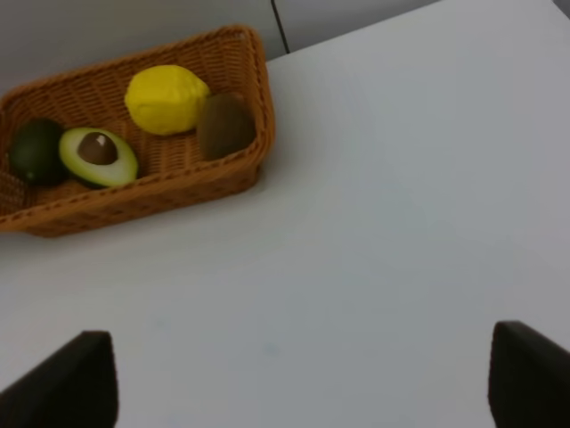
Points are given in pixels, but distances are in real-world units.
Prompt: Find the distance between point (516, 283) and point (503, 106).
Response: 6.9 inches.

Prompt: Compared with point (254, 382), is point (503, 106) farther from the camera?
Response: Yes.

Prompt: Which is further off, point (265, 227) or point (516, 283)?
Response: Point (265, 227).

Prompt: From where this photo was taken, how far away is point (404, 378)?
Response: 15.0 inches.

Prompt: Let me know the depth of point (108, 47).
Response: 22.9 inches.

Prompt: distance camera point (403, 286)
Response: 16.5 inches.

